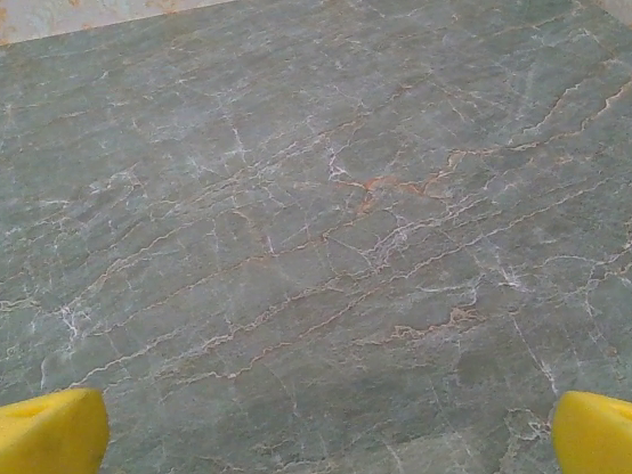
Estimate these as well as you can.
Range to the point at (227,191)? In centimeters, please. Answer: 23.4 cm
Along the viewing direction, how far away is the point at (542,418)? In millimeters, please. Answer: 145 mm
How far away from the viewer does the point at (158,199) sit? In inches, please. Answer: 9.3 in
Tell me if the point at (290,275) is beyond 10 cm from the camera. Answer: yep
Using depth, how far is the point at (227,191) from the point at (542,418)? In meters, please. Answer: 0.173 m
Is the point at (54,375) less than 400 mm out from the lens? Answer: yep
